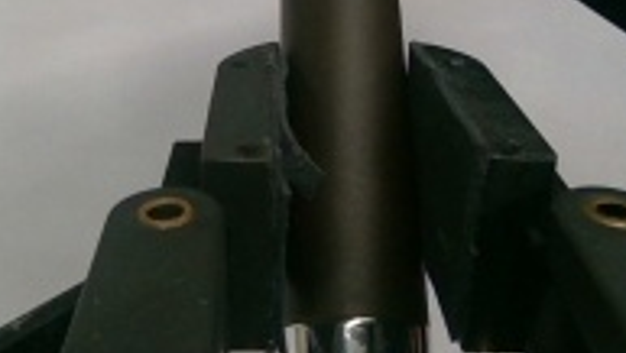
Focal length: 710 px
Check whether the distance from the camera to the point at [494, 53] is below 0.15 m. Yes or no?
No.
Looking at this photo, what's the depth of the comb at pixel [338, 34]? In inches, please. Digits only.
3.5
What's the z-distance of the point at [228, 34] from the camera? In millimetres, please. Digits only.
260
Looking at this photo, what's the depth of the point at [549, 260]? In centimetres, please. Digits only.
7.3
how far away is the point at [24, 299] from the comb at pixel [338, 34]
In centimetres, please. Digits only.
11.5
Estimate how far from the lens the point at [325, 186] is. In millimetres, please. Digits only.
85
